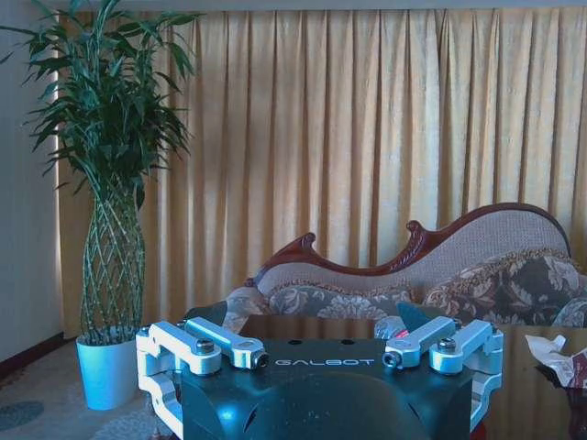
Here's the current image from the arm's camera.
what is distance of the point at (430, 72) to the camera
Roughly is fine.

238 centimetres from the camera.

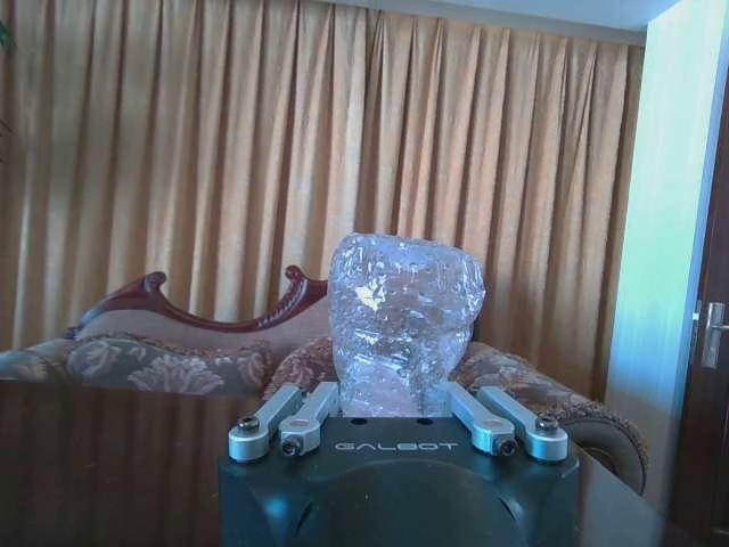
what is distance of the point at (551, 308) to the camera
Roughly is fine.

254 centimetres from the camera.

